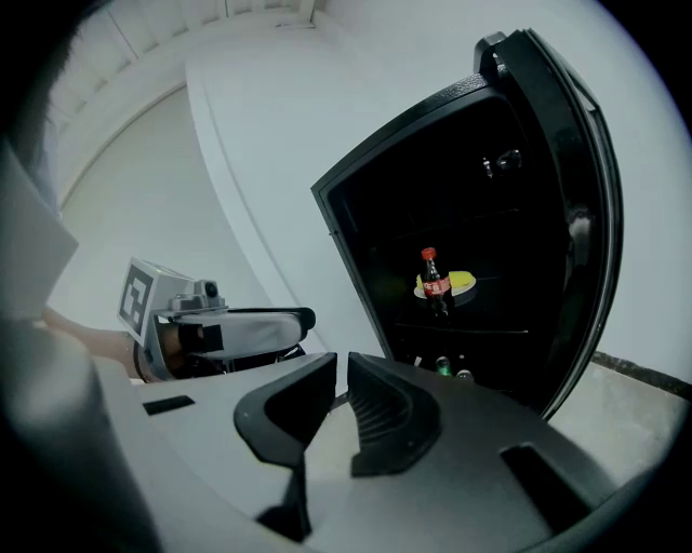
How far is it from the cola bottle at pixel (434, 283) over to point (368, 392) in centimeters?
29.2 cm
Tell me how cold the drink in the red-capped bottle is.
I can't tell the drink's temperature from a photo.
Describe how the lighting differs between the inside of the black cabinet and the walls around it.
Dark inside, bright walls.
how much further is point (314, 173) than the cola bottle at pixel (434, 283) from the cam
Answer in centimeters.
35.9 cm
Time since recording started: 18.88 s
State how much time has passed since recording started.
18.88 s have passed since recording started.
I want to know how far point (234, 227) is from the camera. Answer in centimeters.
60.4 cm
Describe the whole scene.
A wide-angle view looks past dark gripper jaws toward an open black fridge-like cabinet against white walls. Inside it are a red-capped cola bottle and a plate with something yellow on it, with a few other items on the shelves. On the left, a hand or arm is near another gripper-like device with a black-and-white square marker.
